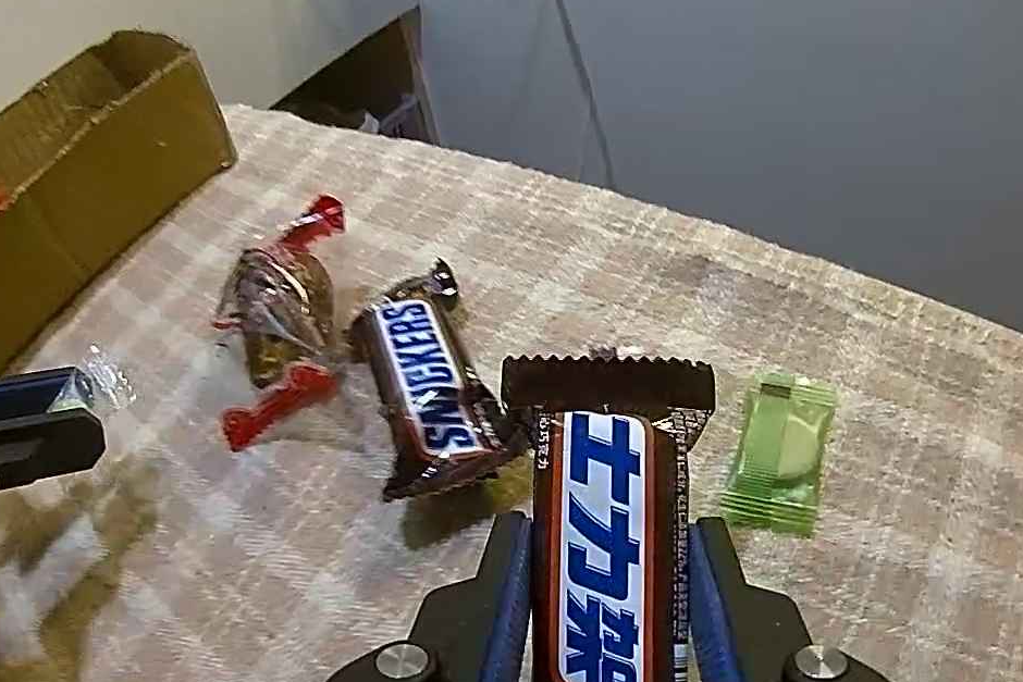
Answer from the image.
distance from camera to the red-ended wrapped cake ... 18.2 centimeters
the green packet width, estimated ... 2.4 centimeters
spatial distance the red-ended wrapped cake at (283, 321) to the green packet at (778, 451) ... 14.5 centimeters
depth at the green packet ... 17.3 centimeters
